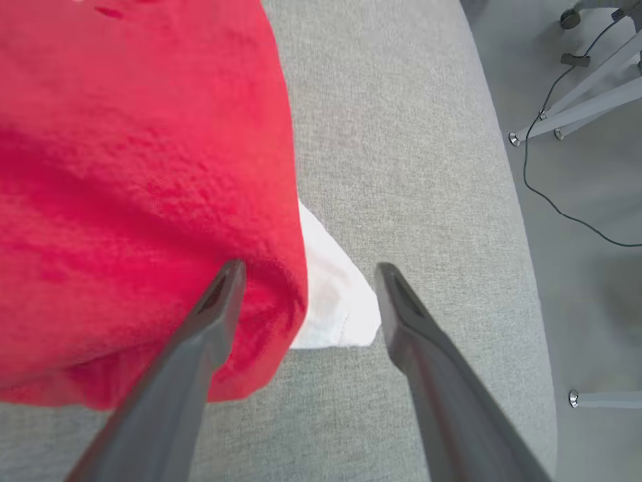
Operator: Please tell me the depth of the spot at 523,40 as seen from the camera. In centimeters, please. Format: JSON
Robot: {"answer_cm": 113.8}
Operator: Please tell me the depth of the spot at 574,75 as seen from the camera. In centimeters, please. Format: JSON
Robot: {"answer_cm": 120.4}
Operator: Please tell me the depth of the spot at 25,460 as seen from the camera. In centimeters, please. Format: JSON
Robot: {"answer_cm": 9.0}
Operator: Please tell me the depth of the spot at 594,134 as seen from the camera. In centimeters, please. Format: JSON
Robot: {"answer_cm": 111.3}
